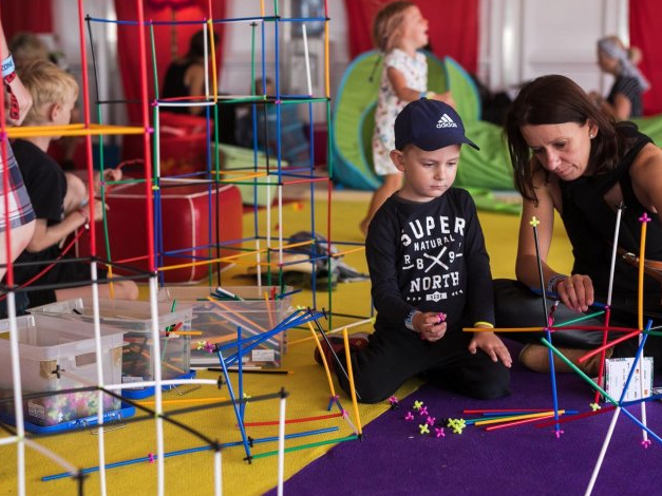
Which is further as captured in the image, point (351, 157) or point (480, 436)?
point (351, 157)

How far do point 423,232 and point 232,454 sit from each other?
2.30ft

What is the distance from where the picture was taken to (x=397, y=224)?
2256mm

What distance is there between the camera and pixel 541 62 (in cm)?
753

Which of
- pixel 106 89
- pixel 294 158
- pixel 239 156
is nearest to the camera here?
pixel 239 156

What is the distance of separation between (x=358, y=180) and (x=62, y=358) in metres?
4.08

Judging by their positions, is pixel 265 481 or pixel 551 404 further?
pixel 551 404

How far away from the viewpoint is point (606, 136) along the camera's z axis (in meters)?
2.24

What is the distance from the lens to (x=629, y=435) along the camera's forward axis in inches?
75.7

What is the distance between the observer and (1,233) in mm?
1697

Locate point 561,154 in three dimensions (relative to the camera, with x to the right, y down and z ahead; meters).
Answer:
(0.52, -0.21, 2.18)

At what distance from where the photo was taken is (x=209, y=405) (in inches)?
54.1

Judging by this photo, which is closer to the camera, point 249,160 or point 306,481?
point 306,481

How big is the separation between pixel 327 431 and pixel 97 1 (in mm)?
7348

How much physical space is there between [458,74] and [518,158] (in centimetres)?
416

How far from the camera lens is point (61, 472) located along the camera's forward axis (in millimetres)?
1820

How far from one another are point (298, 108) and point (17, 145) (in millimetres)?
4927

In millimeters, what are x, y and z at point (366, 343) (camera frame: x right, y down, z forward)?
(88, 234, 2387)

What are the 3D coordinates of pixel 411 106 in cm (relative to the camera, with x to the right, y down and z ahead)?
(19, -33, 224)

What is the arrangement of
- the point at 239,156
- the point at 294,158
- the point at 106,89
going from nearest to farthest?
the point at 239,156, the point at 294,158, the point at 106,89

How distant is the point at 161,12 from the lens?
8.12 m

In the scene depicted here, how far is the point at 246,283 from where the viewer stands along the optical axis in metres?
3.41

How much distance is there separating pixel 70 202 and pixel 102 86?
19.0ft
